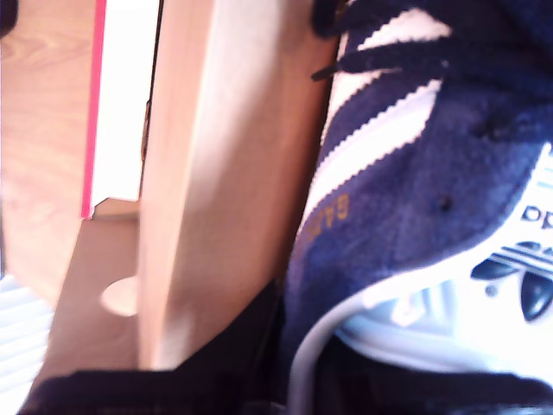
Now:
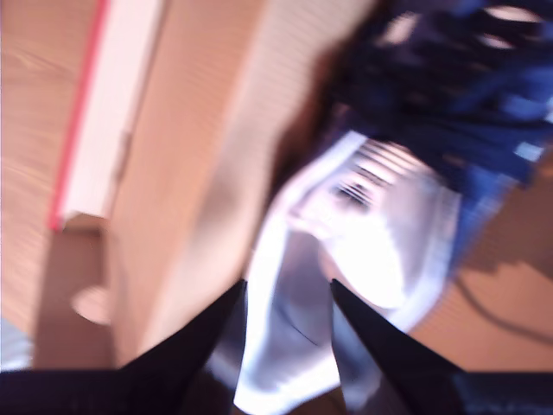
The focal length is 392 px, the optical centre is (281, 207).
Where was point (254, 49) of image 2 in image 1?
out of view
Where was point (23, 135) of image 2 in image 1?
[55, 121]
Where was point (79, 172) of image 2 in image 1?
[104, 148]
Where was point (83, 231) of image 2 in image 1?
[115, 213]
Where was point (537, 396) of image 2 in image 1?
on the gripper
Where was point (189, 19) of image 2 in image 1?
out of view
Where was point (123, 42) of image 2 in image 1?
out of view
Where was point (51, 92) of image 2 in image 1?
[75, 71]
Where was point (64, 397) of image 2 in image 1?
on the gripper
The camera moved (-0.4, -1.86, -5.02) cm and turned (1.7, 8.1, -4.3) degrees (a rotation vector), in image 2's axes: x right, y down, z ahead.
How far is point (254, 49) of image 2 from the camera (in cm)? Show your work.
Match in image 1: out of view, so can't triangulate
Depth ≈ 14.0 cm
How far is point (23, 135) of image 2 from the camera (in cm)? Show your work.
Match in image 1: (55, 121)
Lens distortion: small
With the camera's turn undone = (55, 121) rotated by (-1.7, -8.1, 4.3) degrees = (-16, 105)
Shift in x = -16 - 23 = -39 px
Pixels from centre = -16 - 281 = -297 px
Depth = (focal length · move right - pixels from centre · move ahead) / shift = (392 · (-0.4) - (-297) · (-5.02)) / (-39) = (-156.8 - 1490.94) / (-39) = -1647.74 / (-39) = 42.2 cm
